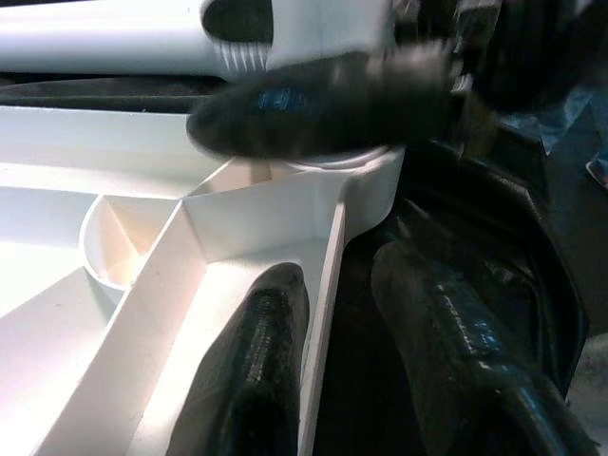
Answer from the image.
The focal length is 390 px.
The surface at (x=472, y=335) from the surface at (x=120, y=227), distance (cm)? Approximately 14.6 cm.
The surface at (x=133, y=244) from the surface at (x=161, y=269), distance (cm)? Approximately 3.8 cm.
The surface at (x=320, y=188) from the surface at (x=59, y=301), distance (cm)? Approximately 10.4 cm.
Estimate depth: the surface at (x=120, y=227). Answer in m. Approximately 0.162 m.
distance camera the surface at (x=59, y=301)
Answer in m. Approximately 0.140 m.
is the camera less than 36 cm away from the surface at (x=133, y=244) Yes.
